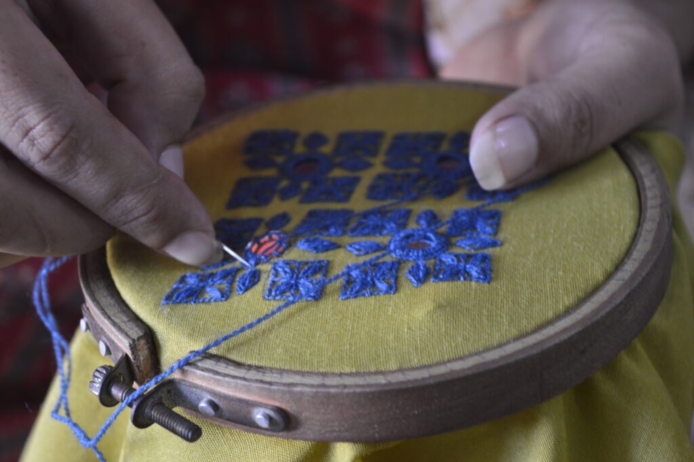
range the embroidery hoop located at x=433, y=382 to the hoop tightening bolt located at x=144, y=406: 75 millimeters
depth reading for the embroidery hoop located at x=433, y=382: 264 millimeters
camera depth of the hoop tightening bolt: 274 millimeters
